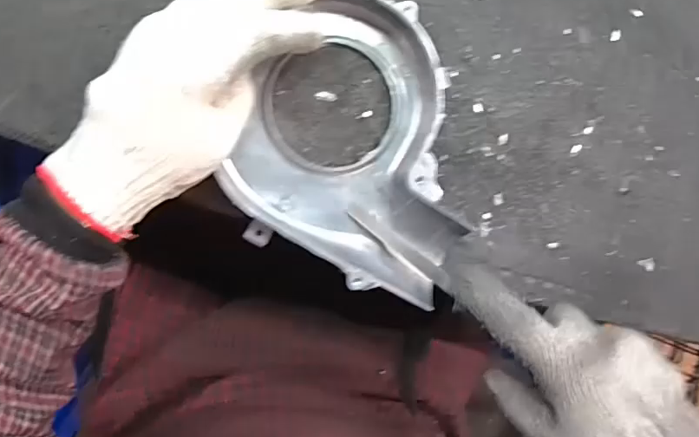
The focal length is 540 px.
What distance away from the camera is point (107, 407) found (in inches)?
17.81

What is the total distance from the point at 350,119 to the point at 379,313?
23.7cm

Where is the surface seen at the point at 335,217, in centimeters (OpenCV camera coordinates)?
(-0.9, -0.1, 34.0)

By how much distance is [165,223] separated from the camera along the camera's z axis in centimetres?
51.0

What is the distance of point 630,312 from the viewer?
0.41 m

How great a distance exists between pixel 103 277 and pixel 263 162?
12.4cm

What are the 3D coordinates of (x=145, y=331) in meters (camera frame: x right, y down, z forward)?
(-0.191, 0.110, 0.475)

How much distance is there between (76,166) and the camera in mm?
259

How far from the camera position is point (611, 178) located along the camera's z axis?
1.284ft

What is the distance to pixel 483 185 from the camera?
1.200ft

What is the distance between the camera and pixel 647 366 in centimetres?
27.4

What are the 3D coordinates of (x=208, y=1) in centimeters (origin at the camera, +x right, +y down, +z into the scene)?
(-8.0, -12.2, 27.8)

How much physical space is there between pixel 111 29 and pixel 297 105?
13.3cm

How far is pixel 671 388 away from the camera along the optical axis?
0.888 ft

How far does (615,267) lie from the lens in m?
0.40
